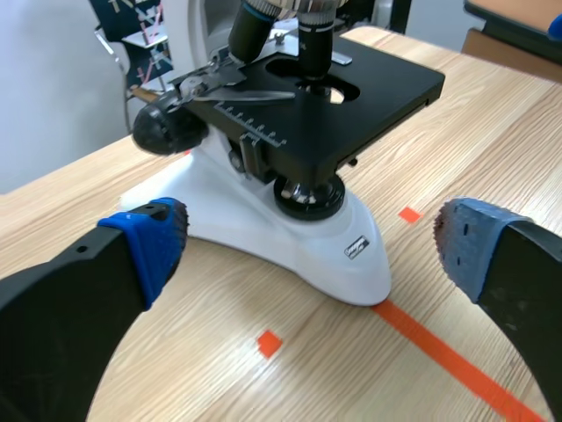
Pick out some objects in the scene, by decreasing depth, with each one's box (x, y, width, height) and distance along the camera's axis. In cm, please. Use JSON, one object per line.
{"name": "dark blue patterned chair", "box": [90, 0, 83, 132], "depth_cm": 115.3}
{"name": "brown cardboard box", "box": [462, 29, 100, 55], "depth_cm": 89.2}
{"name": "orange tape square", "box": [399, 207, 23, 16], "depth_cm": 39.9}
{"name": "orange tape square", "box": [257, 331, 26, 28], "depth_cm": 30.6}
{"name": "orange tape strip", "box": [371, 300, 171, 121], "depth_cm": 26.7}
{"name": "white and black microscope", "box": [120, 0, 324, 306], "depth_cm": 21.7}

